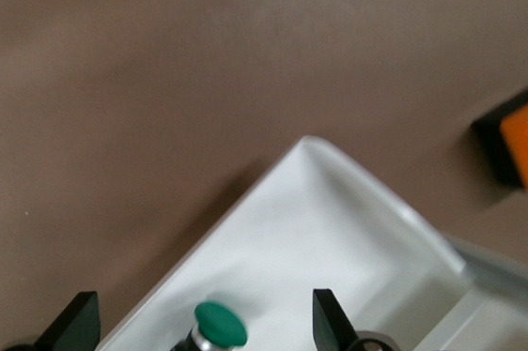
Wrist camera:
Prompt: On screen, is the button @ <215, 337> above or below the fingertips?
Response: below

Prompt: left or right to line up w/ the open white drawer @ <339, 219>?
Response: right

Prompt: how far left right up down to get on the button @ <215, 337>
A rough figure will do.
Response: 0 in right, then 2 in down

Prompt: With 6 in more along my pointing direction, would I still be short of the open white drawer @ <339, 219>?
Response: no

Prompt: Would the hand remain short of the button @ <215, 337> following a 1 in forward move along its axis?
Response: yes

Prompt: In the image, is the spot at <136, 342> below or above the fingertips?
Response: below

